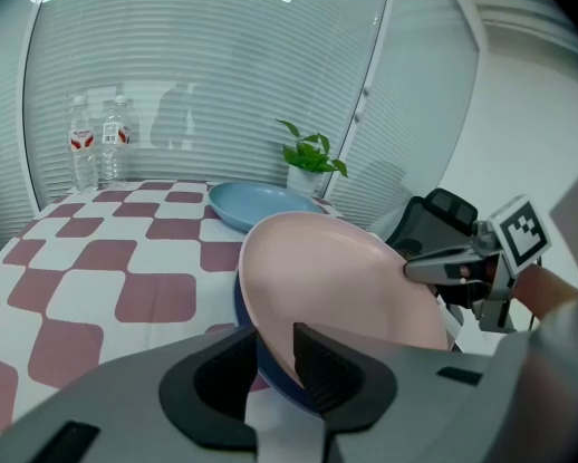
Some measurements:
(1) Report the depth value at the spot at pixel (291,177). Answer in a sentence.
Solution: In this image, the depth of the spot at pixel (291,177) is roughly 49.4 cm.
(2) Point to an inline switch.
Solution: The camera can't see the inline switch from here.
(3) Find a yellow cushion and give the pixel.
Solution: This photo doesn't show any yellow cushion.
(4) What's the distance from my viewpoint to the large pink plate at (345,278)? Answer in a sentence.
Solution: From the viewpoint of this photo, the large pink plate at (345,278) is 19.2 cm away.
